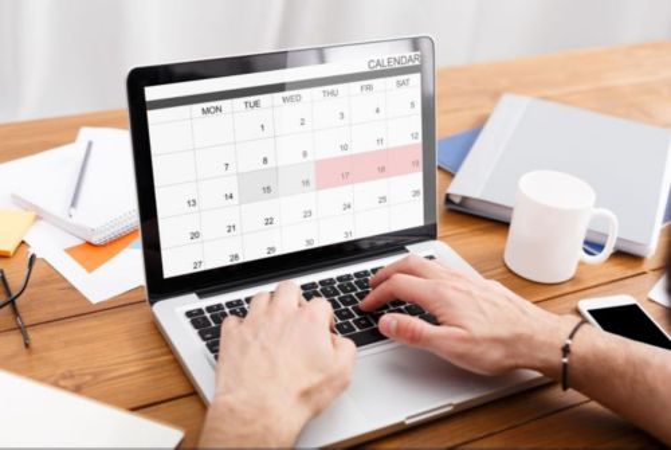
Question: camera to the laptop keyboard distance pls
[a] 9.4 inches
[b] 20.5 inches
[c] 44.6 inches
Answer: [c] 44.6 inches

Question: If I drew a straight line from the white coffee mug @ [553, 227] to the laptop keyboard @ [317, 288], how long would it be?
[a] 3.8 inches
[b] 6.0 inches
[c] 9.4 inches
Answer: [c] 9.4 inches

